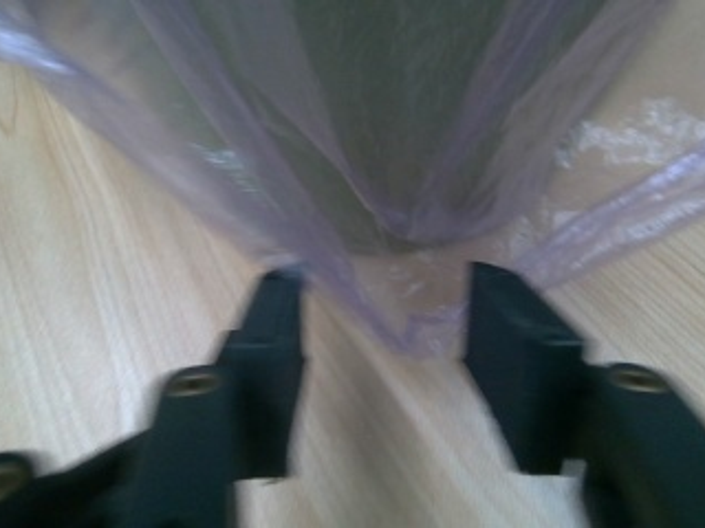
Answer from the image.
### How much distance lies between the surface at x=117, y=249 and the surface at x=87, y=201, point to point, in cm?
About 2.6 centimetres

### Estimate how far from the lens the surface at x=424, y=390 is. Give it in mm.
About 133 millimetres

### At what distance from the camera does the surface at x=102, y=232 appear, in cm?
About 16.2 centimetres

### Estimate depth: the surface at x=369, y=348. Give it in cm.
About 13.4 centimetres

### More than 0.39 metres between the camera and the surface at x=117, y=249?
No

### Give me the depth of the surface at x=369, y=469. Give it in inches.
About 4.8 inches

